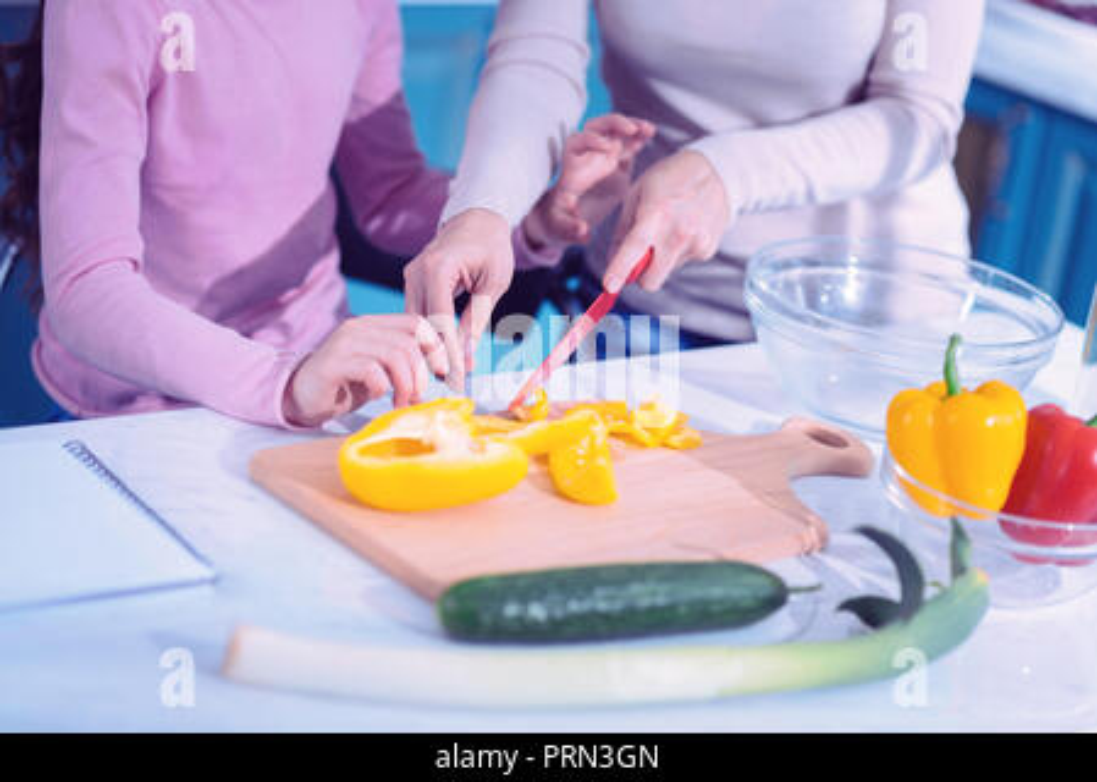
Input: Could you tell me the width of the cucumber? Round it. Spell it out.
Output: four centimetres
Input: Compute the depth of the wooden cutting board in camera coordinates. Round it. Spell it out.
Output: one hundred fourteen centimetres
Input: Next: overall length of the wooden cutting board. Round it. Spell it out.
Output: thirty-five centimetres
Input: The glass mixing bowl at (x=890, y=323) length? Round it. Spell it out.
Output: twenty-three centimetres
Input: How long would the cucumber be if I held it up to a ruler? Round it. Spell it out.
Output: eighteen centimetres
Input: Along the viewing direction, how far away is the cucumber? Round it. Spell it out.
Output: one hundred five centimetres
